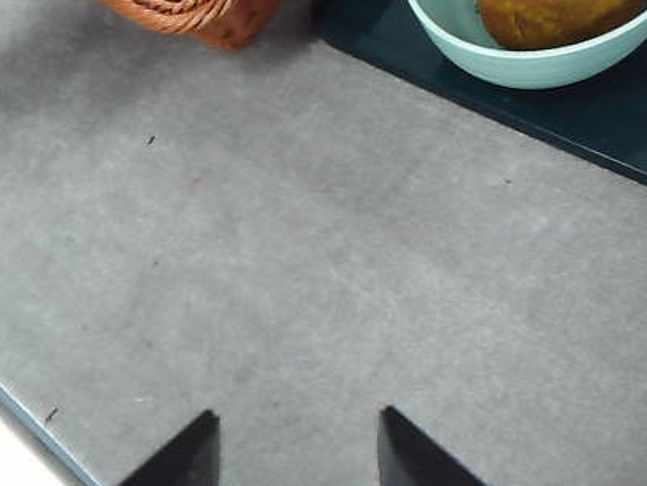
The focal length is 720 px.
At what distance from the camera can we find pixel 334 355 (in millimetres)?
326

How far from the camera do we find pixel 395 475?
0.103 metres

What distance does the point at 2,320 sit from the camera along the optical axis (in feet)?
1.268

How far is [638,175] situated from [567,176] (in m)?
0.028

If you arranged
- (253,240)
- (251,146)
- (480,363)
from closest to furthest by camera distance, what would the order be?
1. (480,363)
2. (253,240)
3. (251,146)

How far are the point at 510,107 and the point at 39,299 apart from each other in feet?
0.863

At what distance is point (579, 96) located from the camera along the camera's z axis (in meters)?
0.340

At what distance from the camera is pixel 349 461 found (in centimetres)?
30.7

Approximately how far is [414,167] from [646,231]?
0.106 m

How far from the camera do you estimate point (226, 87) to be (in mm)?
406

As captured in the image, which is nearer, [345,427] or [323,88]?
[345,427]

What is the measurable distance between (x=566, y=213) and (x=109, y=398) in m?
0.232

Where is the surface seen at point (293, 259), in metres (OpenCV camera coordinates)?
(-0.015, 0.008, 0.351)

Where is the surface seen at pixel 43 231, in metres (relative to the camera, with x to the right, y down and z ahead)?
(-0.158, -0.007, 0.403)

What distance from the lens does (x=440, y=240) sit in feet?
1.098

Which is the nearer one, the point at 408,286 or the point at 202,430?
the point at 202,430

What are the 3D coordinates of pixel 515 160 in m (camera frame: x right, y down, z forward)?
(0.089, -0.038, 0.340)

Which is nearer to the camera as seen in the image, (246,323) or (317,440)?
(317,440)

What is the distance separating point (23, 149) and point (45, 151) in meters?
0.017

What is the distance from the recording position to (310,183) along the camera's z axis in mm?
366

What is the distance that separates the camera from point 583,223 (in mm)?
319

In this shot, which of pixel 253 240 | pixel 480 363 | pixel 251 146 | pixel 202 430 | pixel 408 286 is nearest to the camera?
pixel 202 430

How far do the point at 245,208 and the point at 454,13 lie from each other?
5.52 inches
